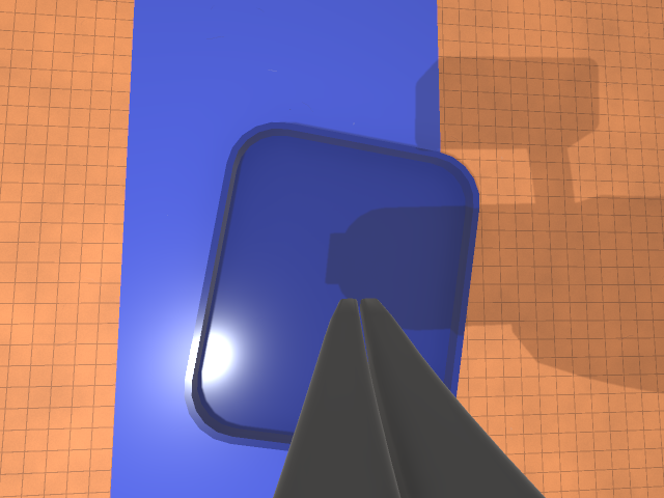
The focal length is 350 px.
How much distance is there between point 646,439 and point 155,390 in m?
0.336

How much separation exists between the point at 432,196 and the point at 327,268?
0.289 feet

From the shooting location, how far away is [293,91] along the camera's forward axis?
0.244 metres

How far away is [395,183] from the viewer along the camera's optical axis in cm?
24.2

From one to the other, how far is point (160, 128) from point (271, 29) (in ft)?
0.339

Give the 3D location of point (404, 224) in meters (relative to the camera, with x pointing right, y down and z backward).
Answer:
(0.049, -0.017, -0.240)

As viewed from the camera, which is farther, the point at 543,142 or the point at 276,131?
the point at 543,142

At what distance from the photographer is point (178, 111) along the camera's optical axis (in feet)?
0.774

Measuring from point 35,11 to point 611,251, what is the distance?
43.2 cm

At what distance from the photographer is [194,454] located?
0.220m

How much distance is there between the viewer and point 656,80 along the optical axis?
0.884 feet

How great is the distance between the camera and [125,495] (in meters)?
0.214

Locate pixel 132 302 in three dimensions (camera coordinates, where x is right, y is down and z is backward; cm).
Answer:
(-12.7, 3.4, -22.4)

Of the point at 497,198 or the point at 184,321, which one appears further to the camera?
the point at 497,198

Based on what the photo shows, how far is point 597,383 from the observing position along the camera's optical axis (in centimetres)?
24.6

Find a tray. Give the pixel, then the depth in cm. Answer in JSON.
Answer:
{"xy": [319, 252], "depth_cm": 23.3}

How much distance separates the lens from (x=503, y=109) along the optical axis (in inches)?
10.10
